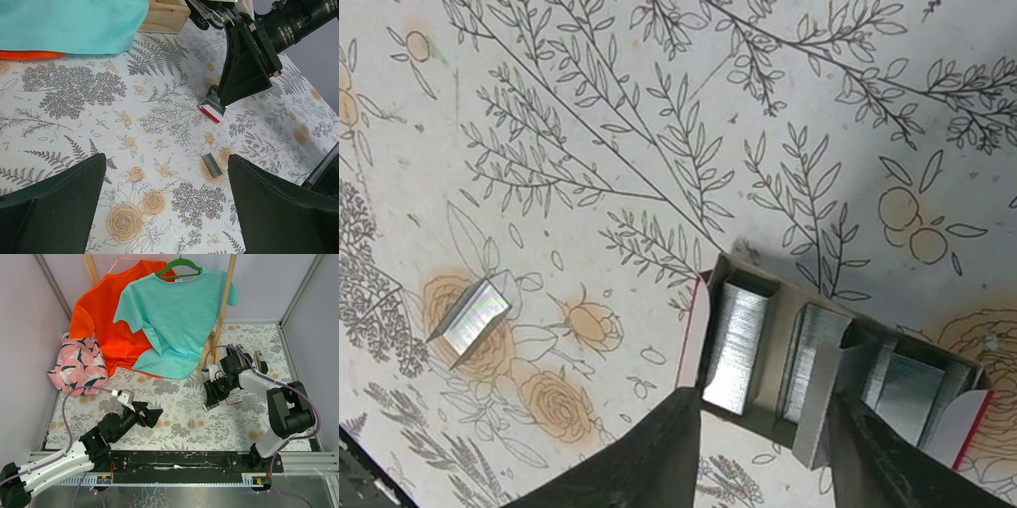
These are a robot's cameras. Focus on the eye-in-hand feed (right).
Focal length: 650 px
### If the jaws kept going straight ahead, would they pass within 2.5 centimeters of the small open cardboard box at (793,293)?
yes

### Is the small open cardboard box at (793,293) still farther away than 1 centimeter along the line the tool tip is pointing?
yes

